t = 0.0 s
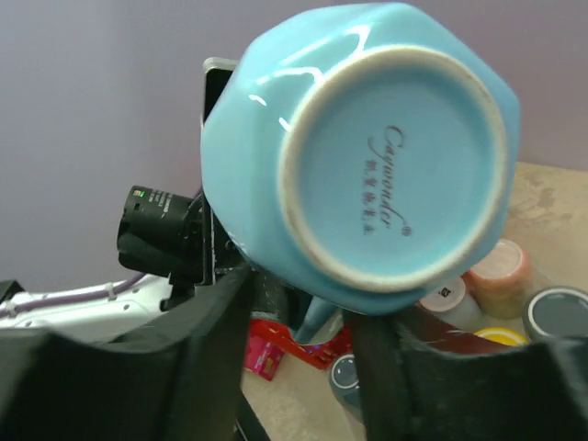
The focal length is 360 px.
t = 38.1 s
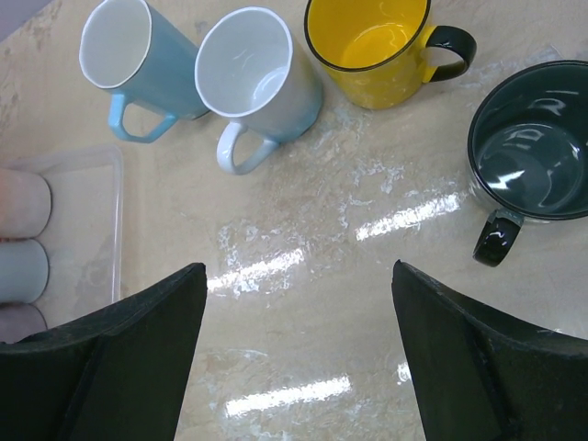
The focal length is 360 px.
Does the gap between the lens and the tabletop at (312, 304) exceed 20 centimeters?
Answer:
Yes.
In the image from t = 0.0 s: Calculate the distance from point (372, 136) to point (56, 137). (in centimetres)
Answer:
73.6
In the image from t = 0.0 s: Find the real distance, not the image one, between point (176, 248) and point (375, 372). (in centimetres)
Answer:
22.6
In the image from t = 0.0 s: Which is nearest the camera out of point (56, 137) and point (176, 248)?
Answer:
point (176, 248)
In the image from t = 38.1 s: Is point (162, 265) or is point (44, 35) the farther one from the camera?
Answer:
point (44, 35)
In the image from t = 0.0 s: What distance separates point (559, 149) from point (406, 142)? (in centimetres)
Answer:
72.4
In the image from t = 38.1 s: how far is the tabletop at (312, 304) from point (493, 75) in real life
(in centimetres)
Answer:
24.8
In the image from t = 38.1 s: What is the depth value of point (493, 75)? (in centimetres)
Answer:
29.3
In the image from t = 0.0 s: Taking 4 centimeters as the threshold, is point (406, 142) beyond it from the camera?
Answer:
Yes.
